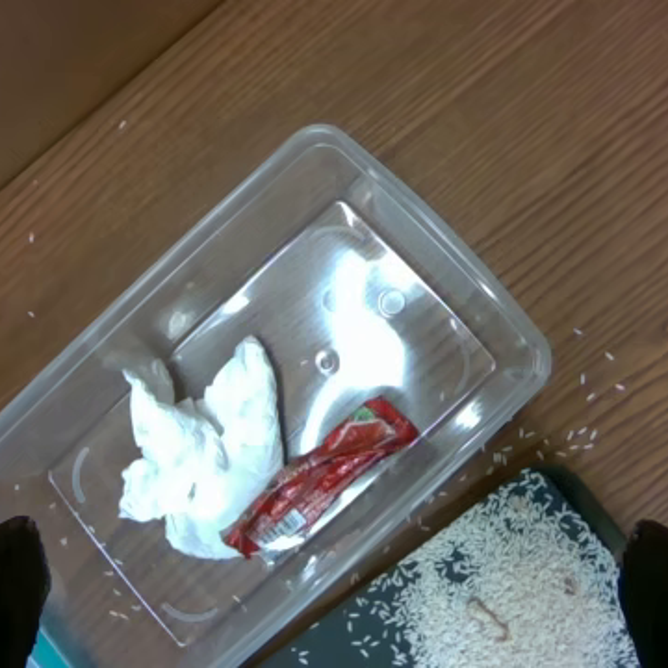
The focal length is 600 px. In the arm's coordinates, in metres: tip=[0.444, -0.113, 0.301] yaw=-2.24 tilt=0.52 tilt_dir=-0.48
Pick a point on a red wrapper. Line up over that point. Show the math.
Red wrapper: at (375, 433)
Spot straight below the gripper: (383, 422)
Error right in the image ~ -0.004 m
Error up in the image ~ -0.007 m
Image right, in the arm's axes = (cos(yaw), sin(yaw)) = (cos(-2.24), sin(-2.24)) = (-0.620, -0.784)
Image up, in the arm's axes = (-sin(yaw), cos(yaw)) = (0.784, -0.620)
Move = error right * image right + error up * image up = -0.004 * (-0.620, -0.784) + (-0.007) * (0.784, -0.620) = (-0.003, 0.007) m
Goal = tip + move = (0.444, -0.113) + (-0.003, 0.007) = (0.441, -0.106) m
Length of the move = sqrt((-0.003)**2 + 0.007**2) = 0.008 m
Lined up before moving (within 0.02 m)? 0.008 < 0.02, so yes
